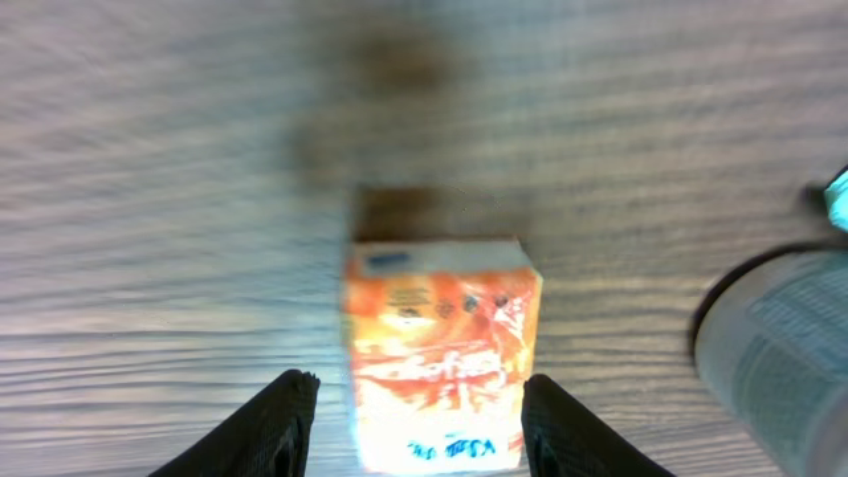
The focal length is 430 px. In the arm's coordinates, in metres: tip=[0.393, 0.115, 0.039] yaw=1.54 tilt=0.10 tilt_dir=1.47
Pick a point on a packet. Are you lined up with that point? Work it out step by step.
Packet: pixel (440, 305)
Going straight down, the gripper lands at: (413, 343)
Error right in the picture: about 0.008 m
Error up in the picture: about 0.010 m
Picture right, in the arm's axes = (cos(yaw), sin(yaw)) = (cos(1.54), sin(1.54)) = (0.031, 1.000)
Picture up, in the arm's axes = (-sin(yaw), cos(yaw)) = (-1.000, 0.031)
Move = error right * picture right + error up * picture up = 0.008 * (0.031, 1.000) + 0.010 * (-1.000, 0.031) = (-0.010, 0.008) m
New position = tip + move = (0.393, 0.115) + (-0.010, 0.008) = (0.383, 0.123) m
Distance to move = sqrt((-0.010)^2 + 0.008^2) = 0.013 m
Lined up (within 0.02 m)? 0.013 < 0.02, so yes
